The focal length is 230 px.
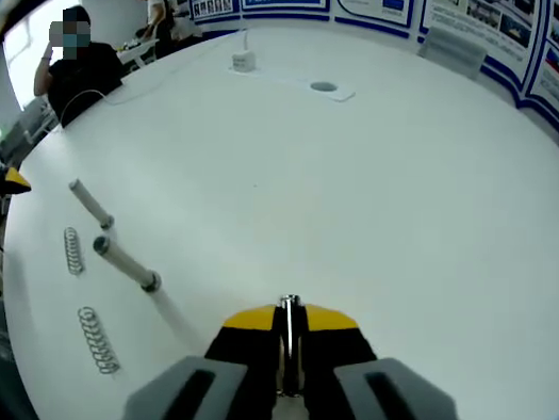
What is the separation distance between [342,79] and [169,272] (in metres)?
0.378

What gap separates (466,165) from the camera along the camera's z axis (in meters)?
0.194

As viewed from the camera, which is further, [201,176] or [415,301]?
[201,176]

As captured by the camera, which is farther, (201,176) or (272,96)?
(272,96)

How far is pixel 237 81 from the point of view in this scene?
0.337m

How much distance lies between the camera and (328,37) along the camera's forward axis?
0.593 meters

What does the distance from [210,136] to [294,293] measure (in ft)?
0.626

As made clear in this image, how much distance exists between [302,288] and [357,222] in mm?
64

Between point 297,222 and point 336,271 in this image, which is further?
point 297,222

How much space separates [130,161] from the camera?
224 mm

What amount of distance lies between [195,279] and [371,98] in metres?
0.321

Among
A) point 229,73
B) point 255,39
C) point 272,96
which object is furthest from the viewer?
point 255,39

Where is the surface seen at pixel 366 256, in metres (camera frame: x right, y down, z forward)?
(0.059, 0.032, 0.144)

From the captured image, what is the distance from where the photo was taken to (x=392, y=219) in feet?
0.524

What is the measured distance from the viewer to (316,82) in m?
0.319

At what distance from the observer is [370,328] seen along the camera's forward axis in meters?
0.114

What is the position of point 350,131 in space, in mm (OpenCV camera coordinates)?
(79, -87, 230)

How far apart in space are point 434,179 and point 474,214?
0.055 meters

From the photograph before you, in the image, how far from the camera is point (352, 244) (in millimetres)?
150

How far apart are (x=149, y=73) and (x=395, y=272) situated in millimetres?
726

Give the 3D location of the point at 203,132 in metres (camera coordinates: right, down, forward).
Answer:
(-0.090, -0.090, 0.242)

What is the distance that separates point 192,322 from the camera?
0.122 meters

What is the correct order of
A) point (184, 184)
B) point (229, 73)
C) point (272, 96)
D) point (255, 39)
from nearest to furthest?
point (184, 184) < point (272, 96) < point (229, 73) < point (255, 39)
